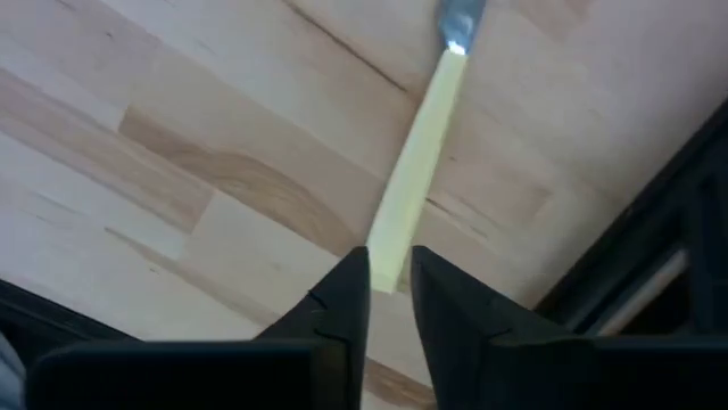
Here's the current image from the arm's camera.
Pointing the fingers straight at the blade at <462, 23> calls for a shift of 2.9 cm right and 7.1 cm up.
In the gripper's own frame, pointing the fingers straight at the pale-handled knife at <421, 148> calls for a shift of 1.5 cm right and 2.2 cm up.
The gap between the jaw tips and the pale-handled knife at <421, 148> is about 6.7 cm.
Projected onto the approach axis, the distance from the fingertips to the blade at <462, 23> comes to 6.6 cm.
